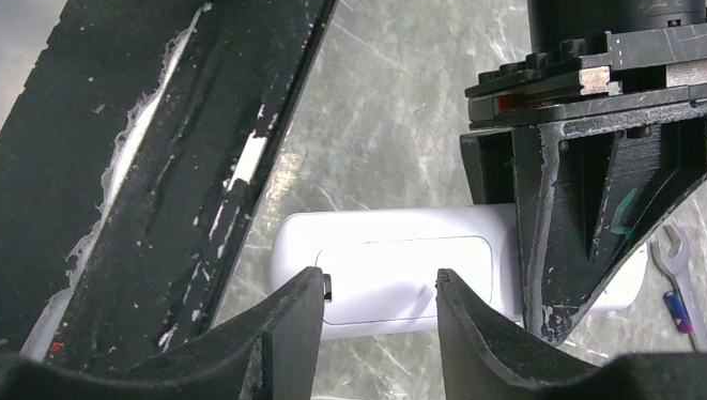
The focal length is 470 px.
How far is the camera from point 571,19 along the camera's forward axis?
148 millimetres

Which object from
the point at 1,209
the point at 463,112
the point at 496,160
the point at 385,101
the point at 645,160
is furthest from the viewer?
the point at 463,112

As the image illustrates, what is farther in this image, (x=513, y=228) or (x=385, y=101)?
(x=385, y=101)

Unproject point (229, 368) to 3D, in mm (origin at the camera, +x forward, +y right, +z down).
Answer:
(72, -19, 26)

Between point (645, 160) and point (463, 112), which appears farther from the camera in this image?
point (463, 112)

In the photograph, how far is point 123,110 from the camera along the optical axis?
25.8 centimetres

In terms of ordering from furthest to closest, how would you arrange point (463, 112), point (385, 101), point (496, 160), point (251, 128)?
point (463, 112) → point (385, 101) → point (251, 128) → point (496, 160)

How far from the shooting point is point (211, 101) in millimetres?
276

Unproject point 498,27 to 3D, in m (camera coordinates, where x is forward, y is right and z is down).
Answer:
(0.358, 0.114, -0.135)

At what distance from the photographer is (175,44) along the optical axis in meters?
0.270

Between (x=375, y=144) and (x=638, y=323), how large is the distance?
0.953 feet

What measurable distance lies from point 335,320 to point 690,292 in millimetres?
423

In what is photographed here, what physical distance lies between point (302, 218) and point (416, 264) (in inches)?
1.64

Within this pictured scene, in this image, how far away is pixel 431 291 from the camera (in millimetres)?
154

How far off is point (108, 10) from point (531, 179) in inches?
9.36

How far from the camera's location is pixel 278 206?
28.7cm

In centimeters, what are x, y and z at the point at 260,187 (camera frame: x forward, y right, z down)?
(28.4, -5.5, -0.7)

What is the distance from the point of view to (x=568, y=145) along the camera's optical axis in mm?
141

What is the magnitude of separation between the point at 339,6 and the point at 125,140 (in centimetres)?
15.7

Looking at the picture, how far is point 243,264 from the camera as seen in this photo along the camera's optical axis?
277 millimetres

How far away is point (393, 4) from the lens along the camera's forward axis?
12.86 inches

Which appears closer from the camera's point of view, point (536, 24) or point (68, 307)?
point (536, 24)

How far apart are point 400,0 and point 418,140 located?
0.099m
